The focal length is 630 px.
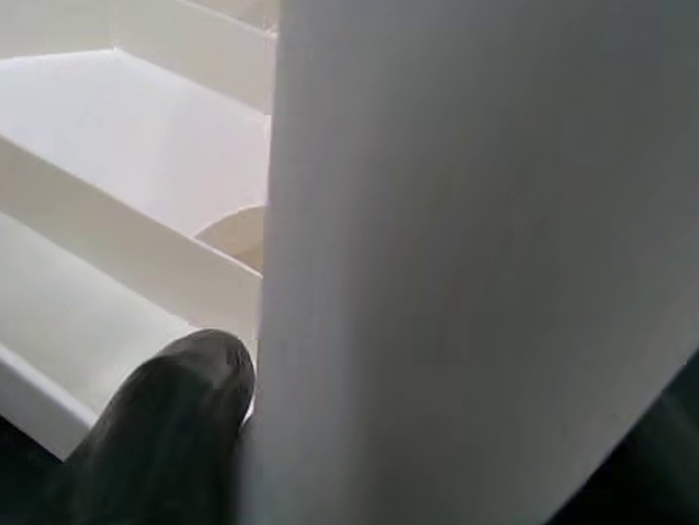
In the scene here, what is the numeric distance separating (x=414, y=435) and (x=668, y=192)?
0.099ft

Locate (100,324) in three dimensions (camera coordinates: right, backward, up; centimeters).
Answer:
(-7.0, -17.2, -1.7)

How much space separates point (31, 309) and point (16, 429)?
3.6cm

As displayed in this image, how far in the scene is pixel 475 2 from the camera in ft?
0.158

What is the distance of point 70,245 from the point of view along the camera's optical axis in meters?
0.189

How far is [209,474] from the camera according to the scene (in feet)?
0.201

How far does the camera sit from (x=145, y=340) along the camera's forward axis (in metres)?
0.170

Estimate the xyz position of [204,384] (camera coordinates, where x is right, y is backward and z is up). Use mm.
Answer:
(-16, -68, -13)

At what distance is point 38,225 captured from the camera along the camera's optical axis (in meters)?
0.193

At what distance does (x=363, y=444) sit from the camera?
5.5 centimetres

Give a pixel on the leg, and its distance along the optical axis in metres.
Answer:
(498, 228), 0.056 metres

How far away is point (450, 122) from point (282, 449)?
3.4 cm

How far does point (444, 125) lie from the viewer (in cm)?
5.3

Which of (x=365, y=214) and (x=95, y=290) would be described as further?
(x=95, y=290)

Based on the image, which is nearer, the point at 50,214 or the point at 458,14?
the point at 458,14

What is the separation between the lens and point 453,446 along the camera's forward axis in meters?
0.054

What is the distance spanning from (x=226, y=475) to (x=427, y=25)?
47 millimetres
